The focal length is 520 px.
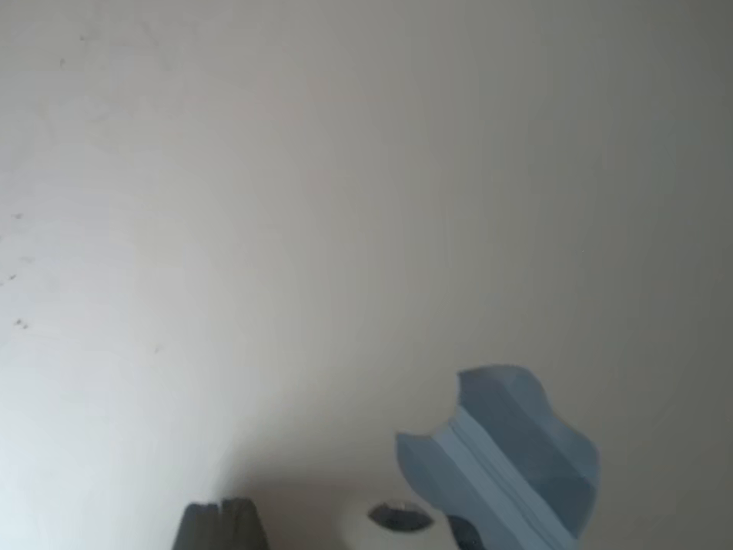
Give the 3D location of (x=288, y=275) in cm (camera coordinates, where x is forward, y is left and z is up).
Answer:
(9.9, 1.6, 0.0)

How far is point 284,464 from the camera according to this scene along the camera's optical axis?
0.315 ft

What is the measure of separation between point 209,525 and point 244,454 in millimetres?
14

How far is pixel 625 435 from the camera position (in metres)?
0.100

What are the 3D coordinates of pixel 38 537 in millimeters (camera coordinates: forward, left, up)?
(92, 64, -49)

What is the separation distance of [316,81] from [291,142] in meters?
0.013

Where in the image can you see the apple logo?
(504,472)

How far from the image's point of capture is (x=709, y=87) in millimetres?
108

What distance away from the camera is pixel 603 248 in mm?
103

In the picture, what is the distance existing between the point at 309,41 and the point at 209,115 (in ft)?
0.082

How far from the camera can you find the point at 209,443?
0.313 ft

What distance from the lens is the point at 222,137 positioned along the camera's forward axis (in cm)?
10.1

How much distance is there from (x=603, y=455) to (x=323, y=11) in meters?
0.090

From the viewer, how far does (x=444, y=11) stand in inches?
4.19

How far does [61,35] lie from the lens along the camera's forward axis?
101mm
